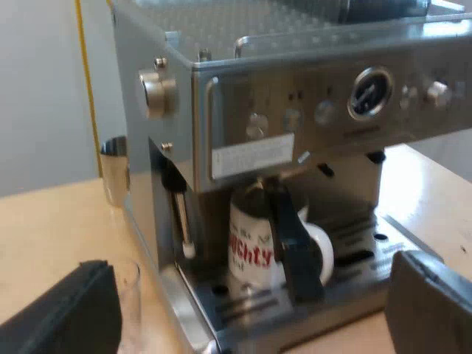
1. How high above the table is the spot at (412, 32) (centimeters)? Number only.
32.0
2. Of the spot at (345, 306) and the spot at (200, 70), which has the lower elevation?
spot at (345, 306)
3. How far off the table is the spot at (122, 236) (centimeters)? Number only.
0.0
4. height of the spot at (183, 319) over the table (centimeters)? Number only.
5.0
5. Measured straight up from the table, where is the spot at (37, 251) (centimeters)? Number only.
0.0
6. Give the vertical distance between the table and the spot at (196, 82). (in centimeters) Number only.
30.6
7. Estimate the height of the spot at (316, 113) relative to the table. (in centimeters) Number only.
27.0
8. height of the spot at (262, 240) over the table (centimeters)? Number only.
12.4
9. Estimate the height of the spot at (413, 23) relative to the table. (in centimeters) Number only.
32.4
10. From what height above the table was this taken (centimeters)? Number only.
40.3
